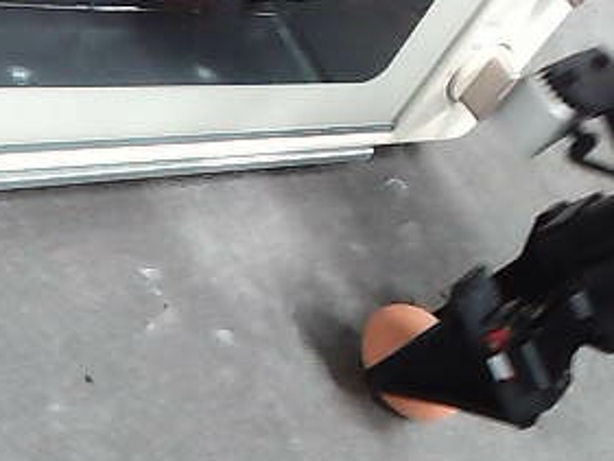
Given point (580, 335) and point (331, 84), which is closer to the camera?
point (580, 335)

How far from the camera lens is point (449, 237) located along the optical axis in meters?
0.57

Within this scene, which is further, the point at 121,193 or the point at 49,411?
the point at 121,193

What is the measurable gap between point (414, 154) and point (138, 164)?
0.685 feet

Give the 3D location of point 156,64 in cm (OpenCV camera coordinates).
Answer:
(-6.2, -6.7, 41.2)

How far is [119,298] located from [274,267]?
3.51 inches

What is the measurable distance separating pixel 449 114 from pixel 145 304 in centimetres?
21.7

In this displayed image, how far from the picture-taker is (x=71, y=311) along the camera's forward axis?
413 mm

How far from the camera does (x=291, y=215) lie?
0.52 meters

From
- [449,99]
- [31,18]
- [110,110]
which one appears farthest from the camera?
[449,99]

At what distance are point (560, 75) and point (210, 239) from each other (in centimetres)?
18.8

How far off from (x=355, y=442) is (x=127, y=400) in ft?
0.35

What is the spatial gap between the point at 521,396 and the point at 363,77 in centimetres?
18.2

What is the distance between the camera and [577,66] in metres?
0.36

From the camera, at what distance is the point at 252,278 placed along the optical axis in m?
0.48

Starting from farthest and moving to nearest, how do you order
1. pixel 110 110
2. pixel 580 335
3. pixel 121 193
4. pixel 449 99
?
pixel 449 99 > pixel 121 193 > pixel 110 110 > pixel 580 335

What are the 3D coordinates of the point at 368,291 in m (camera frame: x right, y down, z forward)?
(0.031, 0.031, 0.511)

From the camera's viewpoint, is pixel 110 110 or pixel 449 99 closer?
pixel 110 110

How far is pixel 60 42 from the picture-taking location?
1.222 ft

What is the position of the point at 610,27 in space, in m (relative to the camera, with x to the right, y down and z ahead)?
(0.250, -0.165, 0.865)

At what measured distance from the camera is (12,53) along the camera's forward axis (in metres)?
0.36

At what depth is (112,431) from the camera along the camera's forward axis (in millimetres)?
384

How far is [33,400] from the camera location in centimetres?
37.6
